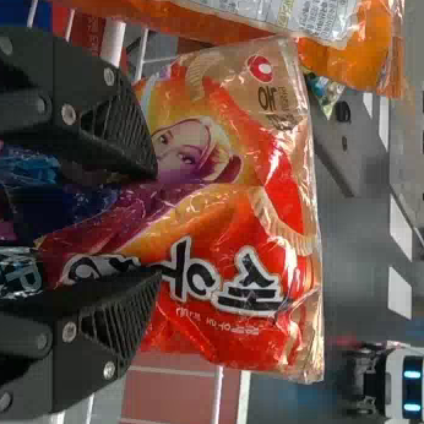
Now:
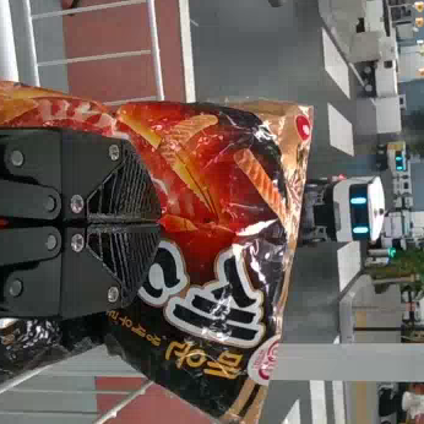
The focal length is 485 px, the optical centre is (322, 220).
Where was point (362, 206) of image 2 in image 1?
[415, 381]
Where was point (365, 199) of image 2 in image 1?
[420, 373]
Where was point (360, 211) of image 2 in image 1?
[414, 386]
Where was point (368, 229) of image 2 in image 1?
[420, 408]
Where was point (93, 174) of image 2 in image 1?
moved
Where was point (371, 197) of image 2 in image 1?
out of view
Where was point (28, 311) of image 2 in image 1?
on the gripper
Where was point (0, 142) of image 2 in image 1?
on the gripper
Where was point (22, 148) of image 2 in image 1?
on the gripper
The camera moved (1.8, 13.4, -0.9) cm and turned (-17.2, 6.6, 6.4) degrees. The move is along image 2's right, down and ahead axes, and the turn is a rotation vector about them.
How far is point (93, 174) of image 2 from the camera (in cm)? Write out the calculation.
In image 1: it moved, so can't triangulate
Depth: about 13.6 cm
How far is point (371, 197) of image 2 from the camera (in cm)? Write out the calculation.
In image 1: out of view, so can't triangulate
Depth: about 426.4 cm
